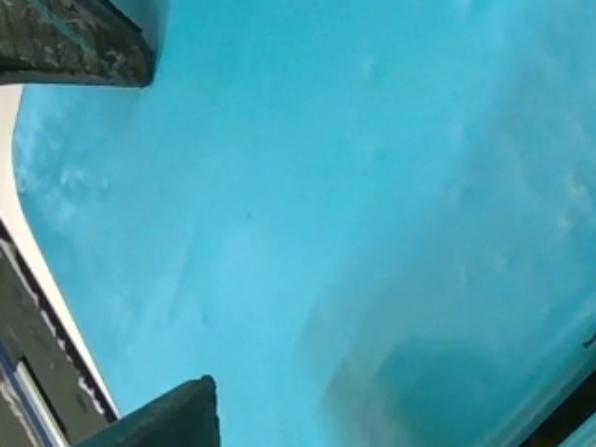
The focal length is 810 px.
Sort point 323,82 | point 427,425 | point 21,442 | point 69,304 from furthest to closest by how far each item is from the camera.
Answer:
point 21,442 > point 69,304 > point 323,82 > point 427,425

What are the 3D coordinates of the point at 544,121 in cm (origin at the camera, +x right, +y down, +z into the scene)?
(3.6, -1.5, 11.6)

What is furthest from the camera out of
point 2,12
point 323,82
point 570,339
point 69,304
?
point 69,304

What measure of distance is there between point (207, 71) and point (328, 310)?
65 mm

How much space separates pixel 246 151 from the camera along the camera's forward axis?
179 millimetres

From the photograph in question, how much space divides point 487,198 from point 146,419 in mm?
62

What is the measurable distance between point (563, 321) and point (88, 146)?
0.160 m

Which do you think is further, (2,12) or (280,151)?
(2,12)

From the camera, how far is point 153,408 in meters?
0.129

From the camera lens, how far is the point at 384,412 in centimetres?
14.4

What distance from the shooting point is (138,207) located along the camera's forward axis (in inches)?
8.56

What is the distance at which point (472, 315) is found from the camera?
0.417ft

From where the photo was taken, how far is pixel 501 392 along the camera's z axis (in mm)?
122

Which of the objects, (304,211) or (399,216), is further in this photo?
(304,211)

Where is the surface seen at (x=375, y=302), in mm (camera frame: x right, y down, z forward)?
(14, 14, 146)

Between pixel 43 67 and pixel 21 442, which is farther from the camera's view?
pixel 21 442

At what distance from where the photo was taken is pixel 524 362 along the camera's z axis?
0.390 feet

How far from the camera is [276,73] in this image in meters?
0.170

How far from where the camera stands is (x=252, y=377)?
0.179 m

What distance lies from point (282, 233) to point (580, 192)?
7.3cm

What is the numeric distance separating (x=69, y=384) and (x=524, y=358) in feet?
1.096

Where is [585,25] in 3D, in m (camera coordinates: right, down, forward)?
(0.040, -0.028, 0.110)
